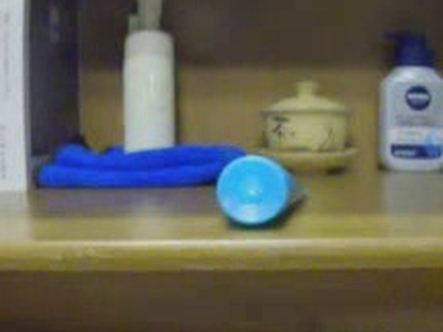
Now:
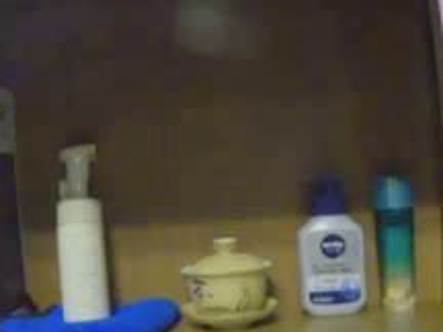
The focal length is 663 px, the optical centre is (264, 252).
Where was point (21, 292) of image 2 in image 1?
[75, 131]
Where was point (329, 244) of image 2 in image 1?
[414, 96]
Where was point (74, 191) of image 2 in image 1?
[146, 24]
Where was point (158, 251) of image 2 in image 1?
[227, 96]
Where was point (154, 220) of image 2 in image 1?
[225, 64]
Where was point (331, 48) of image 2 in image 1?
out of view
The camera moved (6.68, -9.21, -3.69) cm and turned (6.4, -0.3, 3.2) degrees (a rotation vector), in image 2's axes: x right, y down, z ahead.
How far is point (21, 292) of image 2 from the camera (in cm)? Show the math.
Same point in image 1: (75, 131)
Lens distortion: too large to triangulate
Estimated depth ≈ 62.6 cm
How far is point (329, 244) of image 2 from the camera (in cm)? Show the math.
Same point in image 1: (414, 96)
Lens distortion: too large to triangulate
Estimated depth ≈ 60.8 cm
